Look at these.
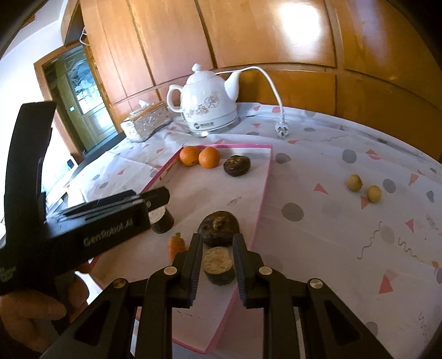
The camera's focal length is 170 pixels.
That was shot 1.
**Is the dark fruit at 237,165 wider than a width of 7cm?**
nope

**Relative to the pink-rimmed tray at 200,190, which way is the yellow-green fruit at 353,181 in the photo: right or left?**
right

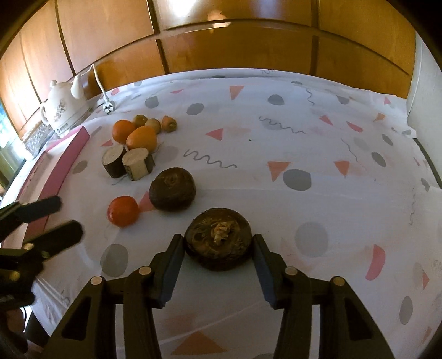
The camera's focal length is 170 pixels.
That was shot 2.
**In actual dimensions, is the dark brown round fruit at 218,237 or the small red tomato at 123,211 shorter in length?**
the small red tomato

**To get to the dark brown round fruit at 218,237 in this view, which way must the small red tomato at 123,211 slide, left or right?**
right

